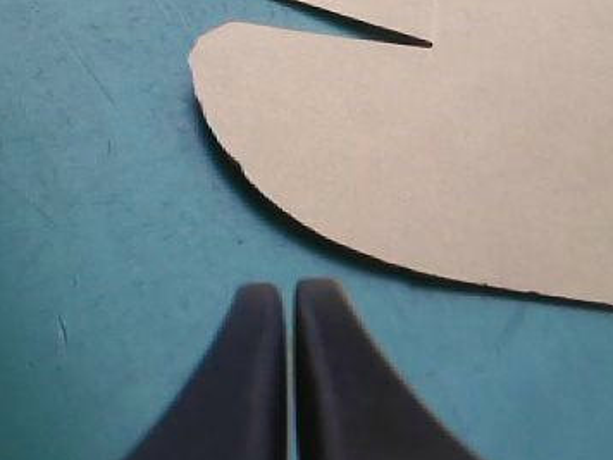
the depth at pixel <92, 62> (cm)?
33.0 centimetres
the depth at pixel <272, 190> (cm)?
30.5 centimetres
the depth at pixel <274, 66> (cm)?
33.4 centimetres
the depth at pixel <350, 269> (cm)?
29.2 centimetres
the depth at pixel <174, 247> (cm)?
29.2 centimetres
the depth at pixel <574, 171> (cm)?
31.8 centimetres
